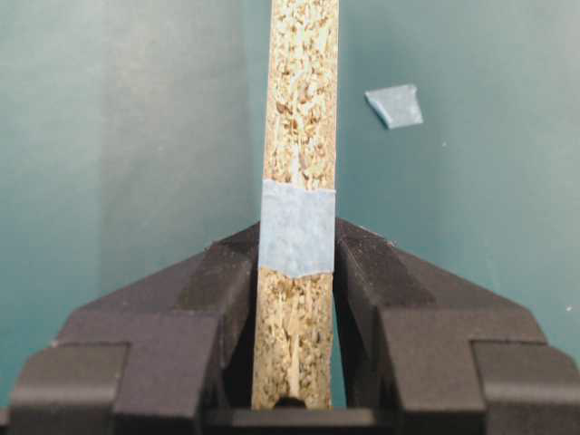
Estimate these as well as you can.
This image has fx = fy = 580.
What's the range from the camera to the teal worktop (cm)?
21.9
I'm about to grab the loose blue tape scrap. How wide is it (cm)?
1.7
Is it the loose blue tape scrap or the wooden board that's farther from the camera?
loose blue tape scrap
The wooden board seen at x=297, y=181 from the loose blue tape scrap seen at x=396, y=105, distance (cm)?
11.1
